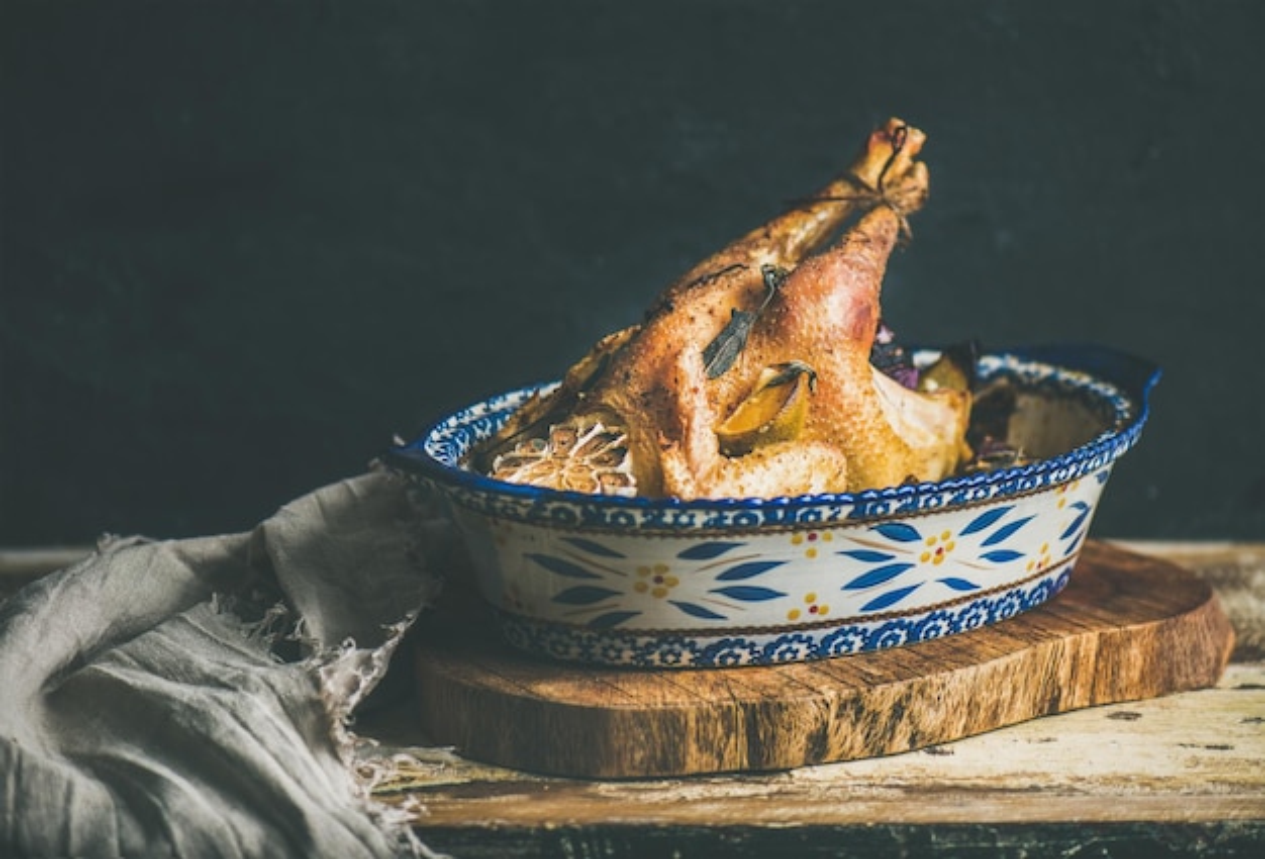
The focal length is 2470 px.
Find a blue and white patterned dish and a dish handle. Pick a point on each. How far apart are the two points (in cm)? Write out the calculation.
Blue and white patterned dish: at (795, 540), depth: about 101.4 cm
Dish handle: at (1100, 364), depth: about 125.0 cm
Difference in the image plane: about 18.8 cm
Depth difference = 125.0 - 101.4 = 23.6 cm
Total distance = sqrt(difference in the image plane^2 + depth difference^2) = sqrt(18.8^2 + 23.6^2) = 30.2 cm
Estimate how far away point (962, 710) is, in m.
1.051
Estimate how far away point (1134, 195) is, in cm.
144.0
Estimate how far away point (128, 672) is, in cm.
101.2
